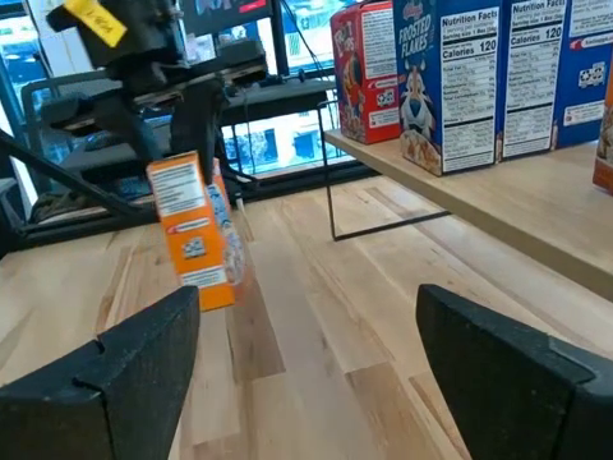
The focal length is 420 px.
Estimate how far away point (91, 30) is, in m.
0.268
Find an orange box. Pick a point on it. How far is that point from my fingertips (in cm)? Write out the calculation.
Where the fingertips would meet: at (313, 300), depth ≈ 10.9 cm
Orange box: at (204, 243), depth ≈ 31.5 cm
Ahead = object depth - fingertip depth = 31.5 - 10.9 = 20.6 cm
Right of the fingertips ≈ -6.3 cm
Down from the fingertips ≈ -0.8 cm
Total distance = sqrt(ahead^2 + right^2 + down^2) = sqrt(20.6^2 + (-6.3)^2 + (-0.8)^2) = 21.6 cm
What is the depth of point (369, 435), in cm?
27.8
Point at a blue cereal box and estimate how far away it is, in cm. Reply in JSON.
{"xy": [448, 37], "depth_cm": 25.0}
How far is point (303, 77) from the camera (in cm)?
131.7
